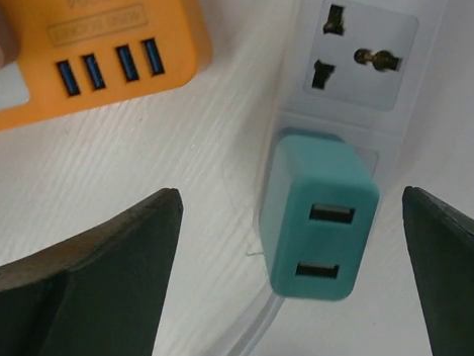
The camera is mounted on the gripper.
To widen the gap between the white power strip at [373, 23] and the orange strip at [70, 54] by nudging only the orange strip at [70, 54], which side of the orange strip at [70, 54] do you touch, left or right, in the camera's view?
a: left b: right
b

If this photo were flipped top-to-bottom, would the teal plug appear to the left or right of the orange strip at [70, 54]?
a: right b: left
a

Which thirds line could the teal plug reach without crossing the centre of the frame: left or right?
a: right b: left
a

